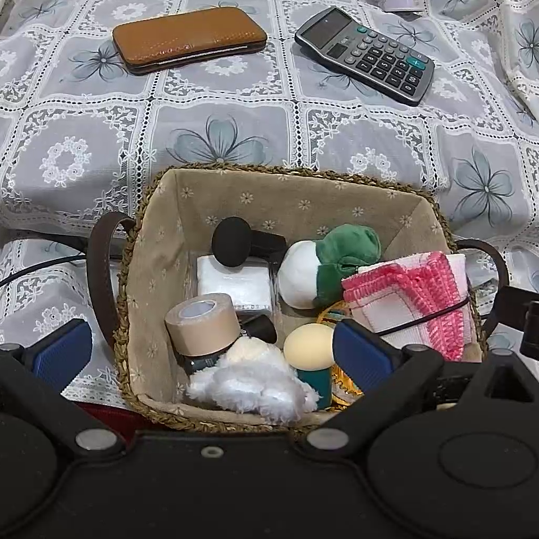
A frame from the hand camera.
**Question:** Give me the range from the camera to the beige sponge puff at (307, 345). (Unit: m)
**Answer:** 0.247 metres.

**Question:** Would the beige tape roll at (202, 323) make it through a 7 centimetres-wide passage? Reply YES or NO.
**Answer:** YES.

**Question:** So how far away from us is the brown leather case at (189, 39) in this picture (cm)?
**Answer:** 35.5 centimetres.

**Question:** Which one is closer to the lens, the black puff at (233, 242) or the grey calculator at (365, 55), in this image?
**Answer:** The black puff.

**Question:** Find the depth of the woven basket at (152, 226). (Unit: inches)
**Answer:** 10.3 inches.

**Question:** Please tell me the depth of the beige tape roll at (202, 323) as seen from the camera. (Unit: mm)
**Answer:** 249 millimetres.

